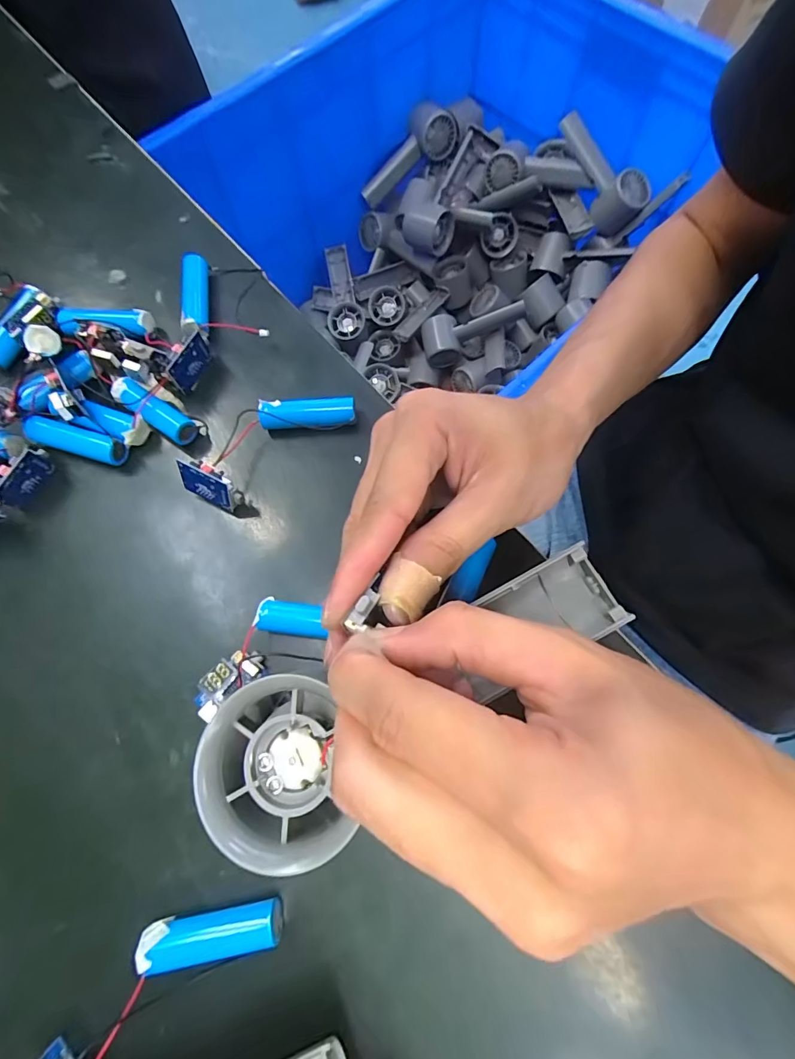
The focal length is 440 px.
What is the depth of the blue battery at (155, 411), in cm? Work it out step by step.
Endpoints: (113, 382), (195, 439)
Actual size ≈ 5.4 cm
Size in the image = √((195 − 113)² + (439 − 382)²) = 100 px
Depth = focal length × actual size / size in the image = 440 × 5.4 / 100 = 23.8 cm
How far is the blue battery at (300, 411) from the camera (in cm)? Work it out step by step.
Endpoints: (257, 417), (356, 412)
Actual size ≈ 5.3 cm
Size in the image = √((356 − 257)² + (417 − 412)²) = 99 px
Depth = focal length × actual size / size in the image = 440 × 5.3 / 99 = 23.6 cm
